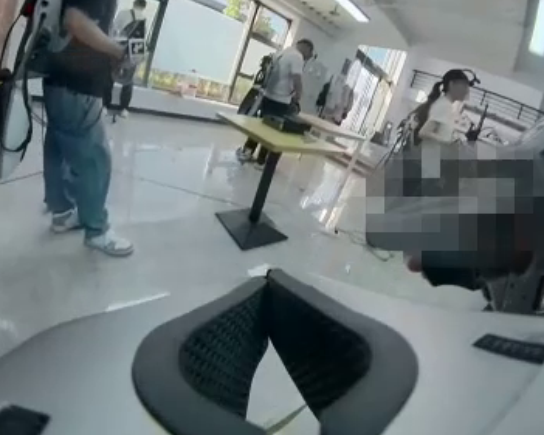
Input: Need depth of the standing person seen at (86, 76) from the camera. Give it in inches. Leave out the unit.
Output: 23.6
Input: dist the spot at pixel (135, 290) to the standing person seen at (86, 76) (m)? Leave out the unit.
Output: 0.888
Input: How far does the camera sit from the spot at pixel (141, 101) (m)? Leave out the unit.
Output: 3.057
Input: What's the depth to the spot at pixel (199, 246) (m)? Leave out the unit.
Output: 1.313
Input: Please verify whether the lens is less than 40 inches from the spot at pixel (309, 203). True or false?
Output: false
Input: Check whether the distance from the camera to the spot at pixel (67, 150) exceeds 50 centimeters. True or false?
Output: true
